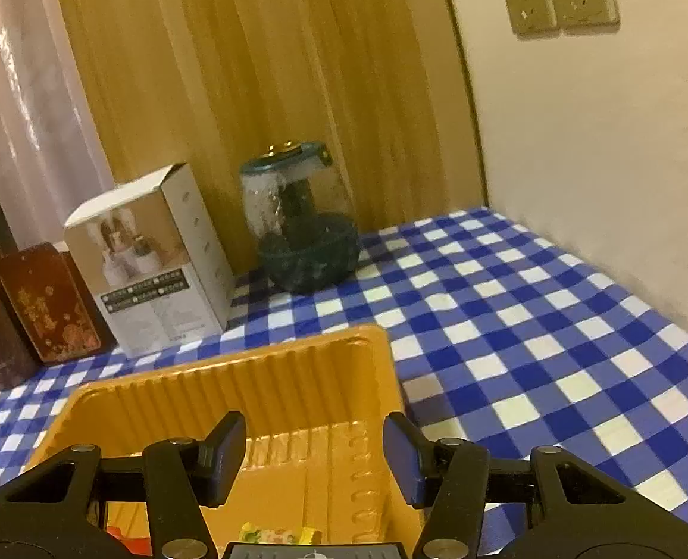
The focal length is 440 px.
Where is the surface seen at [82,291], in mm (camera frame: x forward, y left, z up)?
(486, 324, -10)

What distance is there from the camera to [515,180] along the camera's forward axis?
0.562 meters

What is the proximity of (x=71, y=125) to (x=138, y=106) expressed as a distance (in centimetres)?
99.0

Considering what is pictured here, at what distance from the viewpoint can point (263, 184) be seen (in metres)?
0.468

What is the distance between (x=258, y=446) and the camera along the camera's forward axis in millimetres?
318

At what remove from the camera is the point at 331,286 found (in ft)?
1.736

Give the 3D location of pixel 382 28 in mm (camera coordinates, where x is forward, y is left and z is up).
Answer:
(531, -56, 338)

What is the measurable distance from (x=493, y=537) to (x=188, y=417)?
0.242 metres

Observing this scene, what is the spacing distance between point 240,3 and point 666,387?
609 millimetres

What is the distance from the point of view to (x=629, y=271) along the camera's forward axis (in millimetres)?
377

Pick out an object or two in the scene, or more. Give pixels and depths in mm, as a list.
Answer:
- small green-and-yellow packet (278, 534): 231 mm

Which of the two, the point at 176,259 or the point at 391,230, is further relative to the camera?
the point at 391,230

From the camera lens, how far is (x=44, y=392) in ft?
1.489

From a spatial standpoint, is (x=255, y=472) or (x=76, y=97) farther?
(x=76, y=97)

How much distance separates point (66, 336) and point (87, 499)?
1.767 ft

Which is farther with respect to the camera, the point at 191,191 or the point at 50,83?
the point at 50,83

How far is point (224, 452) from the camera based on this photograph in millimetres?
98

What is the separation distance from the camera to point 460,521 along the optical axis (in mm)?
62
